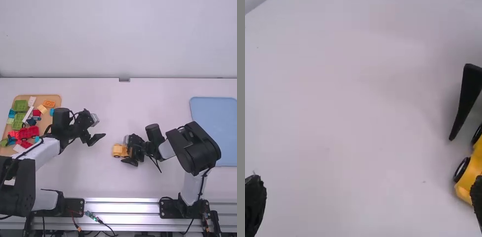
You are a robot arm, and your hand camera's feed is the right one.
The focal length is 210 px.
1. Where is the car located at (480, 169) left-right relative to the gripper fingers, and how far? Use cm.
9.7 to the right
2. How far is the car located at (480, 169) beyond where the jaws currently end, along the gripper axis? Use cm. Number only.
6.8
